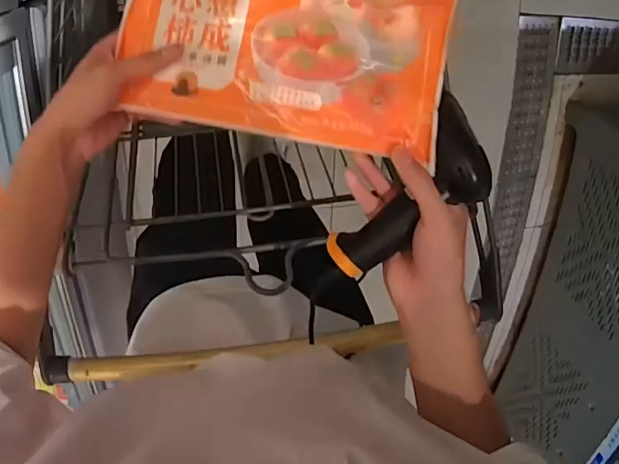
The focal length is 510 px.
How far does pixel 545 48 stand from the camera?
1.498 metres

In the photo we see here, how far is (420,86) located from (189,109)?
0.183 m

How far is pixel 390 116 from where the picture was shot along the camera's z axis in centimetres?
38.1

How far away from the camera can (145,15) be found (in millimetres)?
367

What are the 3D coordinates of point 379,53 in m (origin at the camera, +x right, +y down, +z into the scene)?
(0.058, -0.137, 0.379)

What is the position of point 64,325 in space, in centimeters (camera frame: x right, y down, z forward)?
(-39.6, 17.0, 76.4)

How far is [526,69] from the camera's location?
150.2cm

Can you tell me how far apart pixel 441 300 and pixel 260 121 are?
0.641 feet

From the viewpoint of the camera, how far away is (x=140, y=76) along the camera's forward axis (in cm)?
35.8

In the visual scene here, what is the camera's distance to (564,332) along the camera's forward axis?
1.781 metres

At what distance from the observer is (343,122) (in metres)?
0.379

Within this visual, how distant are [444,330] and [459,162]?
130 millimetres

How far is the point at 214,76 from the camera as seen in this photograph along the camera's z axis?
0.374 m

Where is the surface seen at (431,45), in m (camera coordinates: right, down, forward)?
(0.101, -0.144, 0.378)

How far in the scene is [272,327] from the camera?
0.580 m
